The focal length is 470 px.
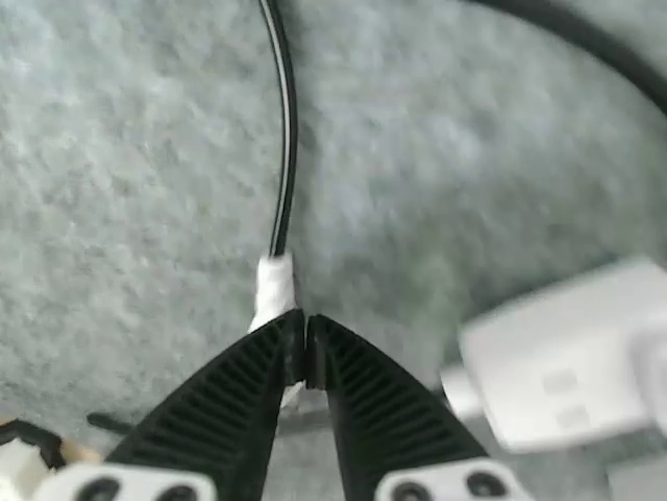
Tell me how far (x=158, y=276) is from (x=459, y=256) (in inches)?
3.23

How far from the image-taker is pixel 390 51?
3.76 inches

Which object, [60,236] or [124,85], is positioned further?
[60,236]

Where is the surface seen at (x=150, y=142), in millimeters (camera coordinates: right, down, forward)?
(-46, -26, 112)

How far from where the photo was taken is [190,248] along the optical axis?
0.126 meters

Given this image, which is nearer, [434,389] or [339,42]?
[339,42]

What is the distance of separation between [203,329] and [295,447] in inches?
2.21

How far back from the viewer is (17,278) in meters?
0.139

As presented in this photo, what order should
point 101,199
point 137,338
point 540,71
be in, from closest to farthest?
point 540,71 → point 101,199 → point 137,338

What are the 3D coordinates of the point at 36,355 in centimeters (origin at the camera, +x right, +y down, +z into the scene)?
(-10.2, 3.5, 15.6)

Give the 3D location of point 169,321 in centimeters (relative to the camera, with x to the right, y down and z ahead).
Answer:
(-5.2, 2.1, 14.0)

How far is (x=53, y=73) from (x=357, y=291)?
0.289ft

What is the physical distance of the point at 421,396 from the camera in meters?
0.096

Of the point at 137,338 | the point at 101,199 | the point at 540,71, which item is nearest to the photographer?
the point at 540,71

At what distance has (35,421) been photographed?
0.578 ft

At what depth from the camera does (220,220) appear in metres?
0.120

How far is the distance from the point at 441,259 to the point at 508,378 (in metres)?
0.032

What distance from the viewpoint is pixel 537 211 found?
10.8 centimetres

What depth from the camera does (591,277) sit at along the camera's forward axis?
114mm

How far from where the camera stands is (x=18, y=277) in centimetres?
13.8

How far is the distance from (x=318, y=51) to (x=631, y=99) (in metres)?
0.064

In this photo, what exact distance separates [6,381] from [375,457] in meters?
0.150

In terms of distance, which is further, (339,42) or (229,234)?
(229,234)
